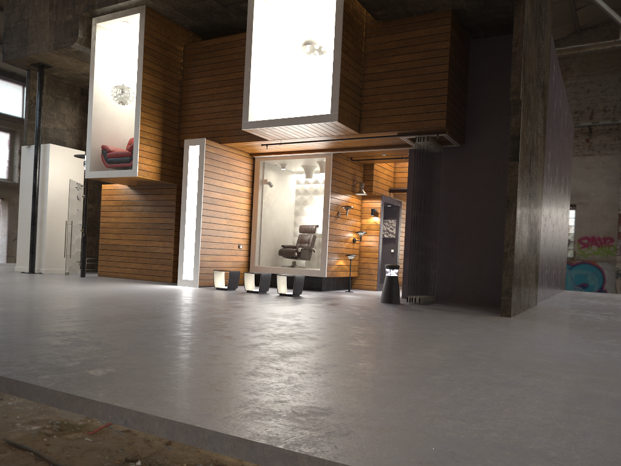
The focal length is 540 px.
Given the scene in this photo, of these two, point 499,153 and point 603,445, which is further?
point 499,153

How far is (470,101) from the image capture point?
1033 centimetres

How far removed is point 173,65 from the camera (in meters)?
11.8

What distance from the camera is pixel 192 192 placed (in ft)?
36.7

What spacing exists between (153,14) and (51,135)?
16.0 ft

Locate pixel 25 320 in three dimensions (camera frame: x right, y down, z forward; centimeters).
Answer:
(-280, 59, 527)

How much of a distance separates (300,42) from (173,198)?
4.41 meters

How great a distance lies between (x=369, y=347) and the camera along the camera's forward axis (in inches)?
183

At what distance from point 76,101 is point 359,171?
807 cm

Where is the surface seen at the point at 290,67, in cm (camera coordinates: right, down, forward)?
(-41, -400, 1120)

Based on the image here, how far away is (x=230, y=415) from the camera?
2528mm

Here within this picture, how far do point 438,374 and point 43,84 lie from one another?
13032 millimetres

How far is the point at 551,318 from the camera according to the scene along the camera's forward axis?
823 cm

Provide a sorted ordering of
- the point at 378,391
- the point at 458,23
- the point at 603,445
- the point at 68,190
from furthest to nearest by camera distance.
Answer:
the point at 68,190
the point at 458,23
the point at 378,391
the point at 603,445

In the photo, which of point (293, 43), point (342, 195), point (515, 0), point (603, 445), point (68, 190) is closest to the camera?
point (603, 445)

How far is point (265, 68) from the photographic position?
34.2ft

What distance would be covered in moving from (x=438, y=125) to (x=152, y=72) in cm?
611

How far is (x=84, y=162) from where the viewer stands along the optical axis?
1252cm

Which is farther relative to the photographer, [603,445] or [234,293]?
[234,293]

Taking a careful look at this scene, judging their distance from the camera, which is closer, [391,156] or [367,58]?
[367,58]

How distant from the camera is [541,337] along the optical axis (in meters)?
5.94

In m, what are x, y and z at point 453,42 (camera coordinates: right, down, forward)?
(2.50, -3.79, 9.35)

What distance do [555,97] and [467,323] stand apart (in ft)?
27.7
